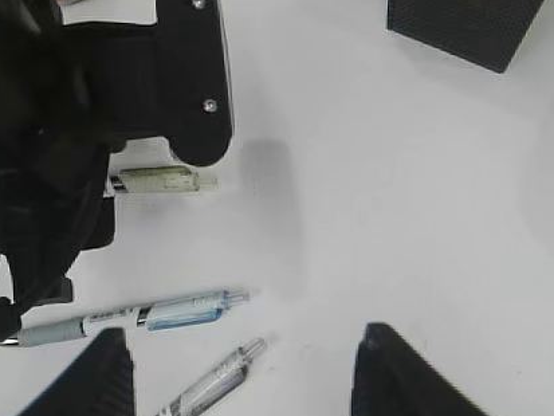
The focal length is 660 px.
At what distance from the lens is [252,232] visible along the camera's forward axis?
37.7cm

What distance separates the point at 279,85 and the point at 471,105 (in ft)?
0.359

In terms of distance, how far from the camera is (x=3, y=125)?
8.70 inches

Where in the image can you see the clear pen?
(209,387)

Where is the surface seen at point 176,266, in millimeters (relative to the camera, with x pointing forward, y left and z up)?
(379, 58, -34)

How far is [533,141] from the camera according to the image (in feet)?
1.203

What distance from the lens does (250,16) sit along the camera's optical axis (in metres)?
0.402

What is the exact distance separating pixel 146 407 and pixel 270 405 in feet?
0.227

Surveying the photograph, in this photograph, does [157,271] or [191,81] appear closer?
[191,81]

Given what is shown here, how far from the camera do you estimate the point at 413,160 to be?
0.373 m

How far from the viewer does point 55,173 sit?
24.4 cm

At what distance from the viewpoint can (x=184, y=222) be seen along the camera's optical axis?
0.383m

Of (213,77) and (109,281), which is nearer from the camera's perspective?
(213,77)

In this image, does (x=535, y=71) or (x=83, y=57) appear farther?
(x=535, y=71)

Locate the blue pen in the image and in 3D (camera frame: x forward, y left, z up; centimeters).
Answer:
(149,312), at (36.9, 7.2, -5.9)

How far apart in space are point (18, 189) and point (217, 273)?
0.500 feet

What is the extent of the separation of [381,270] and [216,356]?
103 millimetres

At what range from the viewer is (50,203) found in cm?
25.3

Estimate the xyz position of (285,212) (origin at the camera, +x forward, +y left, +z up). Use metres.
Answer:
(0.377, -0.005, -0.003)
